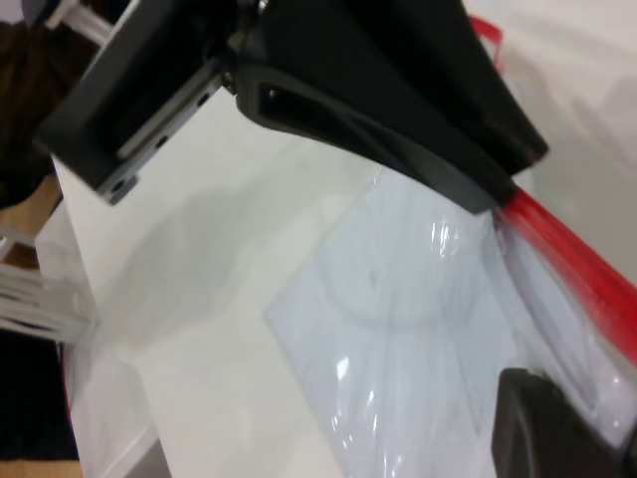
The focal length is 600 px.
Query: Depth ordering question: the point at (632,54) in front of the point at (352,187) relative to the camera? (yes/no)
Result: yes
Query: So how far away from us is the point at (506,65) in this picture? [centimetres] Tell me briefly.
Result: Approximately 35 cm.
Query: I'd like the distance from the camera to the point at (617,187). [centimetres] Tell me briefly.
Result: About 29 cm from the camera.
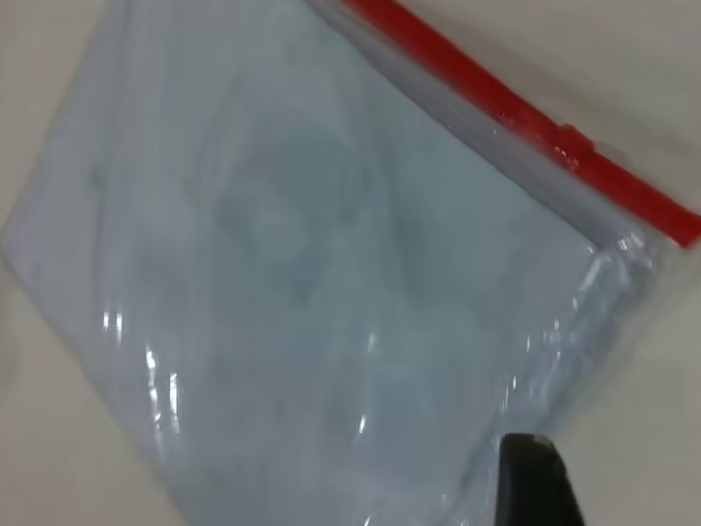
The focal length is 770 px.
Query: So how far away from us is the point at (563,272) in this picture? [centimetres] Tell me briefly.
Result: Approximately 26 cm.
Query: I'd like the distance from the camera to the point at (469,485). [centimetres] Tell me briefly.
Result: About 27 cm from the camera.
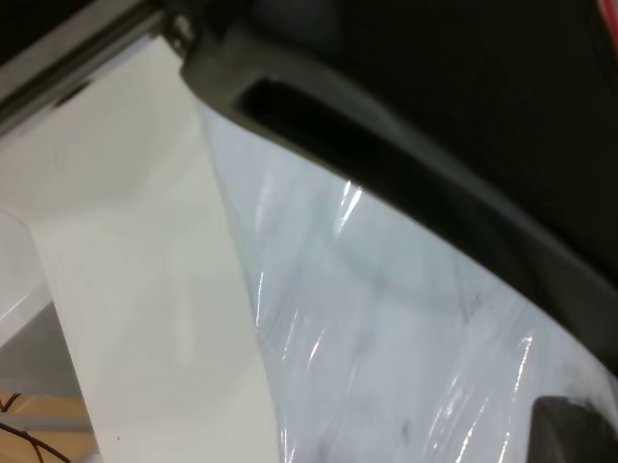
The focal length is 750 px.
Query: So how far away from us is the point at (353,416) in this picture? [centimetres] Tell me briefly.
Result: Approximately 30 cm.
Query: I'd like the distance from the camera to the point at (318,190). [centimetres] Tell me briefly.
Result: About 34 cm from the camera.
